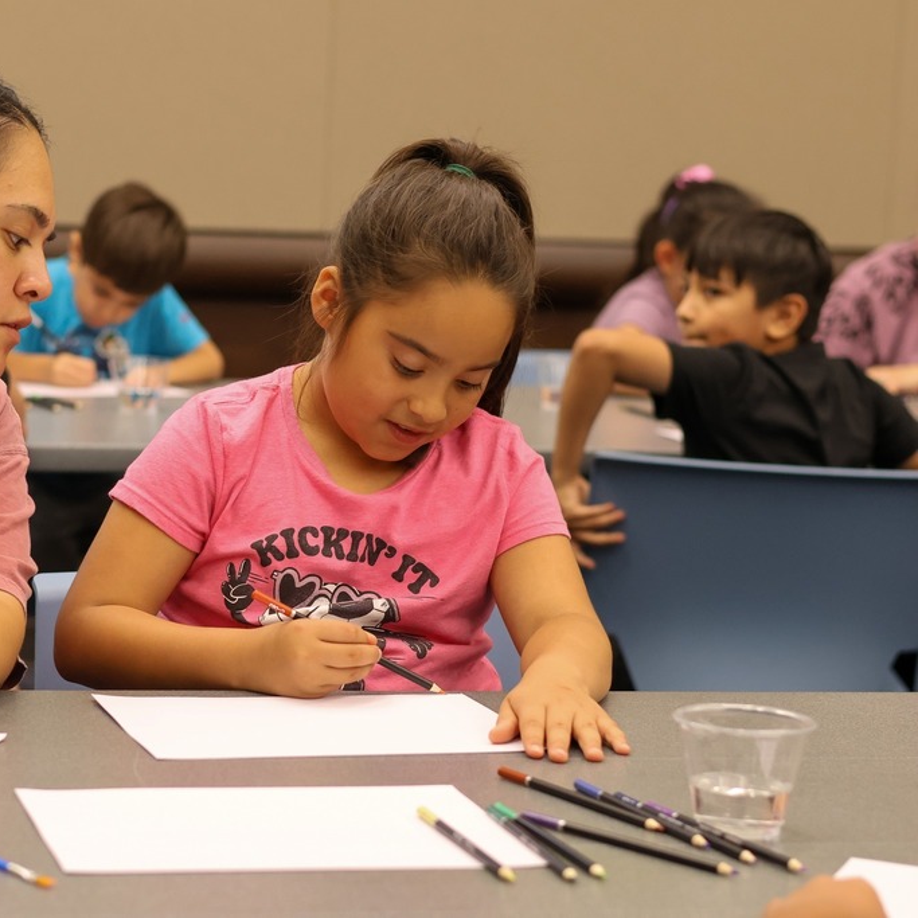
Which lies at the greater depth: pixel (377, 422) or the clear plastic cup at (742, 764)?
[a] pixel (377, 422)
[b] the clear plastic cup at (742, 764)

a

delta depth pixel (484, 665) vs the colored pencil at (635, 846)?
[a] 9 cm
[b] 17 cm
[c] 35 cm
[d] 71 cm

d

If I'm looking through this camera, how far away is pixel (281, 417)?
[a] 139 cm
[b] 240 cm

b

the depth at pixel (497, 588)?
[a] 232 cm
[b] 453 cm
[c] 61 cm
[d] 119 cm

a

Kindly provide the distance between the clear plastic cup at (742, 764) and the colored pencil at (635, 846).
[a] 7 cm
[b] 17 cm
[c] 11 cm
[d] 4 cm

c

